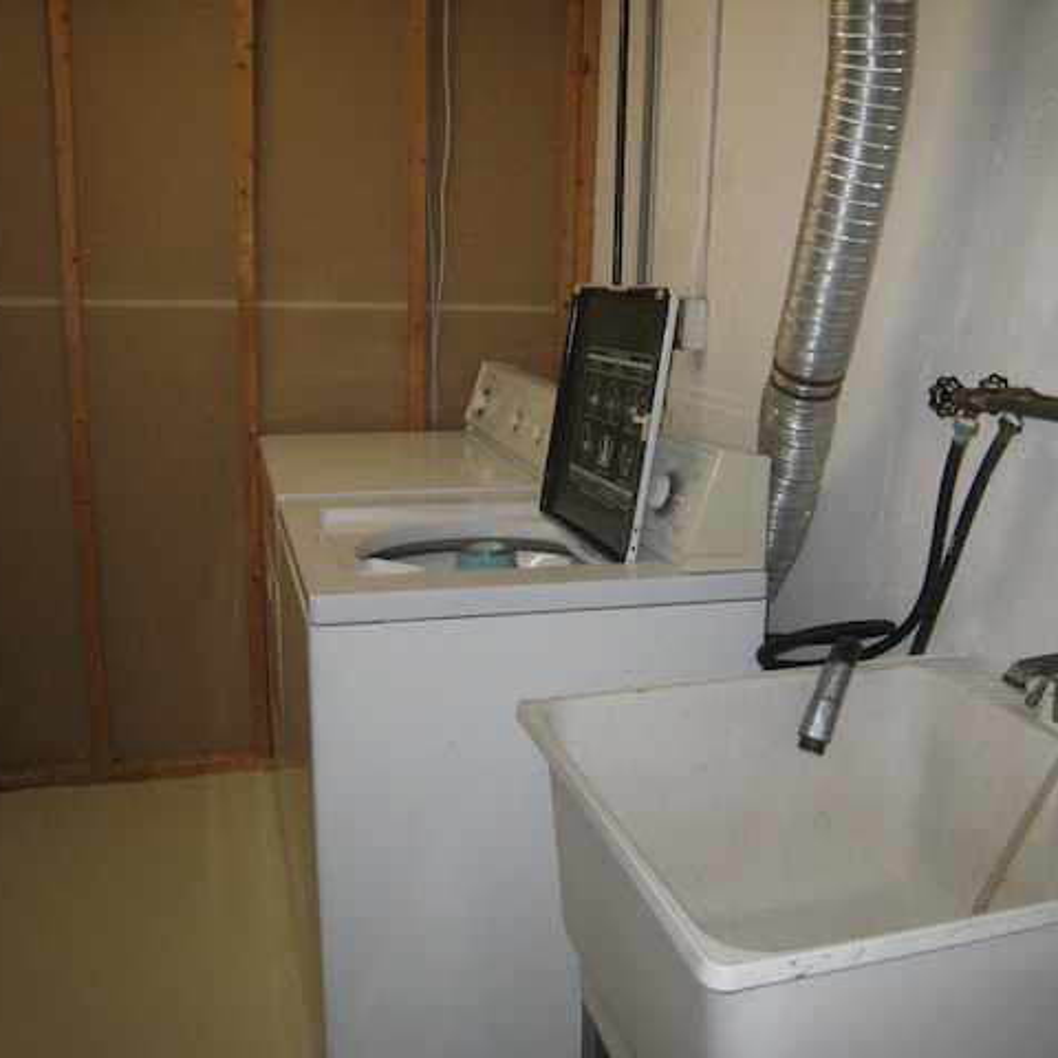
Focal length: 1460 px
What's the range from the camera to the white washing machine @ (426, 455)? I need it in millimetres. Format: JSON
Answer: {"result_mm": 3106}
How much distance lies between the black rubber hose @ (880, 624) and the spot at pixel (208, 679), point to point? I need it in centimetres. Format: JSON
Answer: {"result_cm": 206}
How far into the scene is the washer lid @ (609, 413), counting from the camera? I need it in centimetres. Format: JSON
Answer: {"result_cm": 232}
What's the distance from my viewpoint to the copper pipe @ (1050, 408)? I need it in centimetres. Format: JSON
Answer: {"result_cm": 173}
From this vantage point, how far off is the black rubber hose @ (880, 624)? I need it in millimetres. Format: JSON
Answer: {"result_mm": 2050}
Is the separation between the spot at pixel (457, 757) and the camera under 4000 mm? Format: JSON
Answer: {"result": true}
